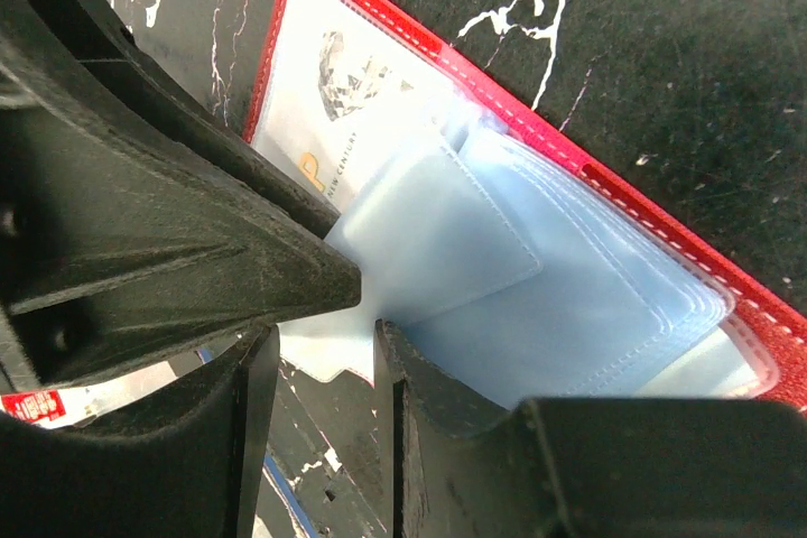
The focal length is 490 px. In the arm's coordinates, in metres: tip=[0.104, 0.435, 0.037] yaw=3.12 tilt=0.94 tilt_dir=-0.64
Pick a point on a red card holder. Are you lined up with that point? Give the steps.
Red card holder: at (657, 241)
Spot straight below the gripper: (338, 324)
Gap right in the image ~ 0.078 m
Gap up in the image ~ 0.044 m
Image right, in the arm's axes = (cos(yaw), sin(yaw)) = (cos(3.12), sin(3.12)) = (-1.000, 0.022)
Image up, in the arm's axes = (-sin(yaw), cos(yaw)) = (-0.022, -1.000)
Move = gap right * image right + gap up * image up = 0.078 * (-1.000, 0.022) + 0.044 * (-0.022, -1.000) = (-0.079, -0.042) m
New position = tip + move = (0.104, 0.435) + (-0.079, -0.042) = (0.025, 0.393) m
Distance to move = sqrt((-0.079)**2 + (-0.042)**2) = 0.089 m
Lined up (within 0.02 m)? 0.089 >= 0.02, so no
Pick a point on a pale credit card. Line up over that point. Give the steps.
Pale credit card: at (321, 100)
Spot straight below the gripper: (338, 324)
Gap right in the image ~ -0.015 m
Gap up in the image ~ 0.066 m
Image right, in the arm's axes = (cos(yaw), sin(yaw)) = (cos(3.12), sin(3.12)) = (-1.000, 0.022)
Image up, in the arm's axes = (-sin(yaw), cos(yaw)) = (-0.022, -1.000)
Move = gap right * image right + gap up * image up = -0.015 * (-1.000, 0.022) + 0.066 * (-0.022, -1.000) = (0.014, -0.066) m
New position = tip + move = (0.104, 0.435) + (0.014, -0.066) = (0.118, 0.369) m
Distance to move = sqrt(0.014**2 + (-0.066)**2) = 0.067 m
Lined up already (within 0.02 m)? 0.067 >= 0.02, so no
